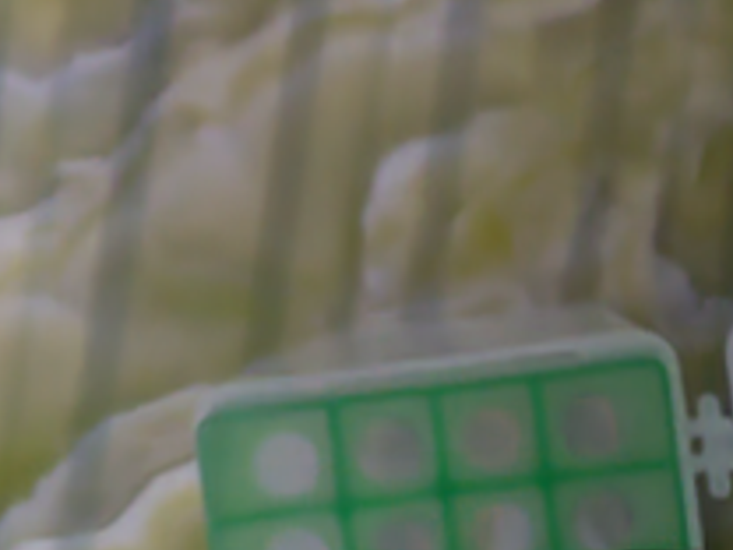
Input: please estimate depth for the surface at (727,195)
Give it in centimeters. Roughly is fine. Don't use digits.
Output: Forty centimetres.
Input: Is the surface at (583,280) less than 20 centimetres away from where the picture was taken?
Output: No.
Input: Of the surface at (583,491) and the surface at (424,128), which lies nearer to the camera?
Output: The surface at (583,491).
